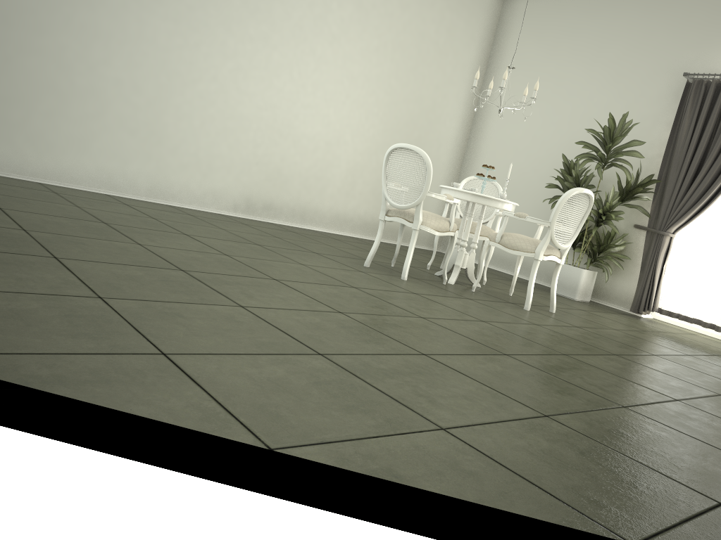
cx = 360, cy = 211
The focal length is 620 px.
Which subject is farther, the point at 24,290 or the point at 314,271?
the point at 314,271

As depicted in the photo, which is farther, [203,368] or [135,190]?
[135,190]

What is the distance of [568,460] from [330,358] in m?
0.87

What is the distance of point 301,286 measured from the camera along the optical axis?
11.7 ft

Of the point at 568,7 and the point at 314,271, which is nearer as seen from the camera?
the point at 314,271

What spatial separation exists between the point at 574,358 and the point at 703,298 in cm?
370

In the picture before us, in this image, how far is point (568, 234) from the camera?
5.12 meters

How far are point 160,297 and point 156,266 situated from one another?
64 centimetres

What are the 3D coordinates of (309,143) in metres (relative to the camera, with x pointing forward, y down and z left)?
(7.19, -0.78, 0.59)

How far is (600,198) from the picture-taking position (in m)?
6.63

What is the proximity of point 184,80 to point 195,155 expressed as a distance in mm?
753

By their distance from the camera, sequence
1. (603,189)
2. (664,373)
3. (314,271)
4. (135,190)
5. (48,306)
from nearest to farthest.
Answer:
(48,306) < (664,373) < (314,271) < (135,190) < (603,189)

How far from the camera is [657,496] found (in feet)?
5.70

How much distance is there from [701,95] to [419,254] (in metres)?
3.51

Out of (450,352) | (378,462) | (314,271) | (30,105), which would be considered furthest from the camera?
(30,105)

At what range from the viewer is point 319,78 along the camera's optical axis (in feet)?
23.3

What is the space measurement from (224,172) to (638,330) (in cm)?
430

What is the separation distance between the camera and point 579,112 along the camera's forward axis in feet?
25.4

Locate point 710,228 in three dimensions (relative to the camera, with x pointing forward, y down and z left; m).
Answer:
(6.39, 0.17, -3.59)

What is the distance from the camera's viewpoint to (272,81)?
6723mm

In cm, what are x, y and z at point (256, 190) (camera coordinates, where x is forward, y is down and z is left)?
(685, -23, 114)

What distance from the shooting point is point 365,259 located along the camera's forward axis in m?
5.69

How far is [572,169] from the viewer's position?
6.64m
